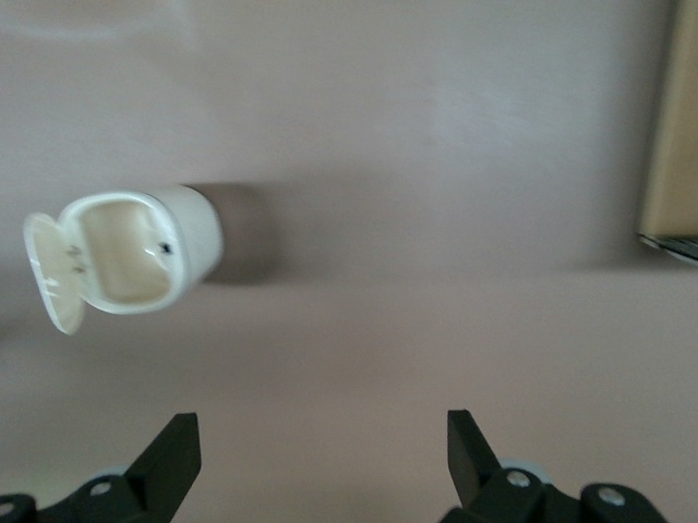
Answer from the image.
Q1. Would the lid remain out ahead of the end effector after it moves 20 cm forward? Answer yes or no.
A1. Yes

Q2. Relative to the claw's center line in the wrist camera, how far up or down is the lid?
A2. 2.8 cm up

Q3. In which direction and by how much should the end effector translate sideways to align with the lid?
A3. 28.4 cm to the left

